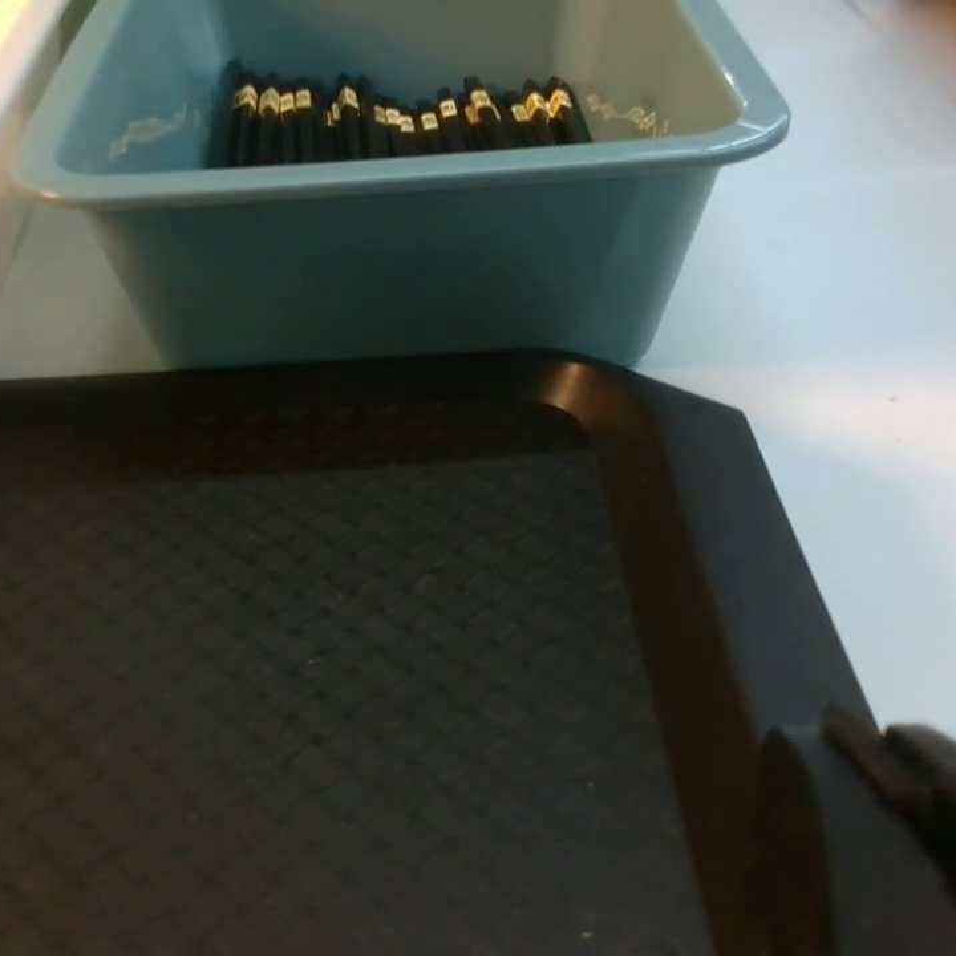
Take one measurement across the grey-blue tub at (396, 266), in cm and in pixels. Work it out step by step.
True size ≈ 20.4 cm
Opposite edges: (21, 184), (712, 184)
Size in the image = 712 - 21 = 691 px
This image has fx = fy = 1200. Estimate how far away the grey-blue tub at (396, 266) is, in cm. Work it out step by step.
Depth = focal length × true size / size in the image = 1200 × 20.4 / 691 = 35.4 cm
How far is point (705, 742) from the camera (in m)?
0.279
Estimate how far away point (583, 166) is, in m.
0.343
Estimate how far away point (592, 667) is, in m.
0.307
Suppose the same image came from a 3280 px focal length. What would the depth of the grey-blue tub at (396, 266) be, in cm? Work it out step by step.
Depth = focal length × true size / size in the image = 3280 × 20.4 / 691 = 96.8 cm
